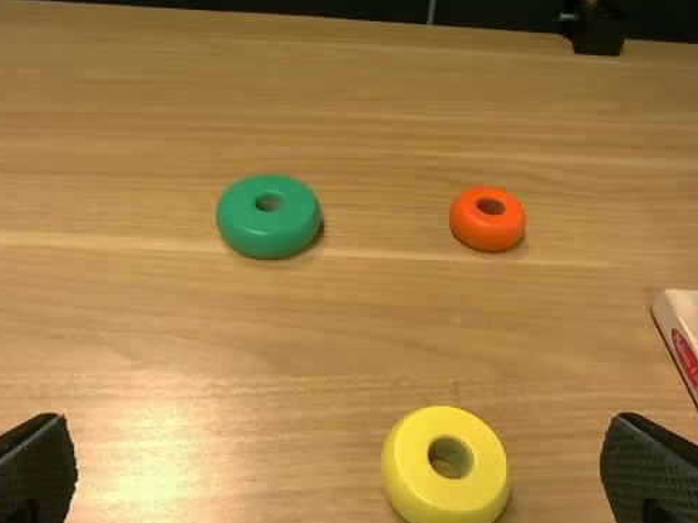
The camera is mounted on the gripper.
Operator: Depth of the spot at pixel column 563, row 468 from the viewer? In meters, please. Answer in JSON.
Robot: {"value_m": 0.230}
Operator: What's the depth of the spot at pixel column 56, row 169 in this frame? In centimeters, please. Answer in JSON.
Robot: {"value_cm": 34.7}
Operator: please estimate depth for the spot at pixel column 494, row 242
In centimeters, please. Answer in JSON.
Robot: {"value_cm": 31.5}
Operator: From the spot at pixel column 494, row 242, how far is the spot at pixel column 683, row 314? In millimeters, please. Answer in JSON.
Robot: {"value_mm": 98}
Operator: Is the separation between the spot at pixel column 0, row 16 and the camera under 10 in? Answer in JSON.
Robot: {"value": false}
